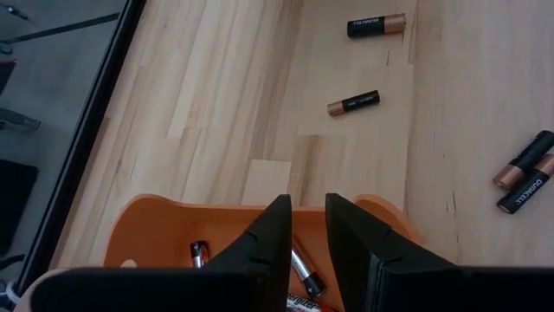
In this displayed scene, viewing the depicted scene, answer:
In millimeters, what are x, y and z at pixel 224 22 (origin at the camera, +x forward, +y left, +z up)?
(343, 67, 167)

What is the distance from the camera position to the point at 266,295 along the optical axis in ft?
0.16

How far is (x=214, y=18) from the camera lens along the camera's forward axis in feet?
1.16

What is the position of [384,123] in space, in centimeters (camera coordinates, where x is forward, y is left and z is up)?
(22.4, -8.5, 2.8)

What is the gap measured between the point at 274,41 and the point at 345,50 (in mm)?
81

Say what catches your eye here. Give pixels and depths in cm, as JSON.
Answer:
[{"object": "orange tray", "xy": [164, 227], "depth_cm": 22.6}]

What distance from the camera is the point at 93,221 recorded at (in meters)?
0.33

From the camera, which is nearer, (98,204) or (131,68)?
(98,204)

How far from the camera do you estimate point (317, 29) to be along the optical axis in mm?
280

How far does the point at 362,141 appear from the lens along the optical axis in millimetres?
227

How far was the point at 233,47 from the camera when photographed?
32.2 cm

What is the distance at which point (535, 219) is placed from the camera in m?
0.17

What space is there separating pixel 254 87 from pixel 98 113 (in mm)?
242

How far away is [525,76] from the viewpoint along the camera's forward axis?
0.635 ft

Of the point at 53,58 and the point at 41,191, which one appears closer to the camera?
the point at 41,191

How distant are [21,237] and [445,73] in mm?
2446

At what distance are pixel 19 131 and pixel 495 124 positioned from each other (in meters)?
3.07

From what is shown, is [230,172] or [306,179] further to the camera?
[230,172]
